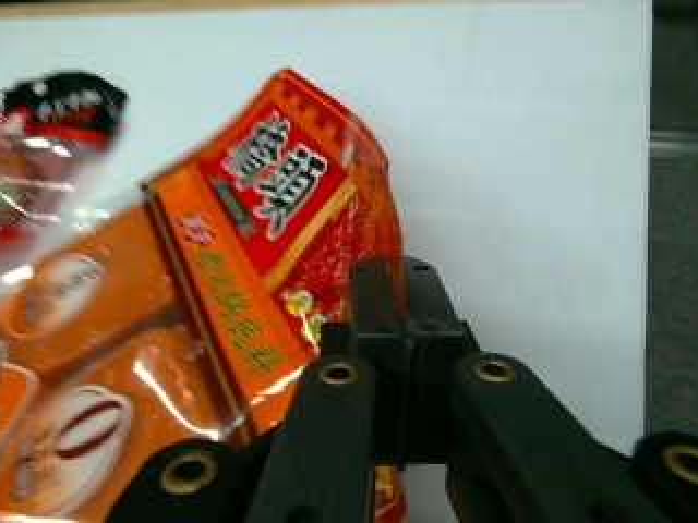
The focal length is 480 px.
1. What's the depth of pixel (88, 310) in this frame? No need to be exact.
Its depth is about 16 cm.
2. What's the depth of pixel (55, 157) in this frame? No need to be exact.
Its depth is about 25 cm.
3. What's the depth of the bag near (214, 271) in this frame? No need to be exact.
Its depth is about 16 cm.
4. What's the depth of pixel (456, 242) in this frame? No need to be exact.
Its depth is about 18 cm.
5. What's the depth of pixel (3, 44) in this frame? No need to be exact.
Its depth is about 41 cm.
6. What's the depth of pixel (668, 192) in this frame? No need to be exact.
Its depth is about 96 cm.
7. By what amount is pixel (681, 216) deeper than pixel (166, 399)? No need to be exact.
It's 78 cm farther away.
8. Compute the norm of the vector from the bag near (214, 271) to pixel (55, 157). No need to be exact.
15 cm or so.
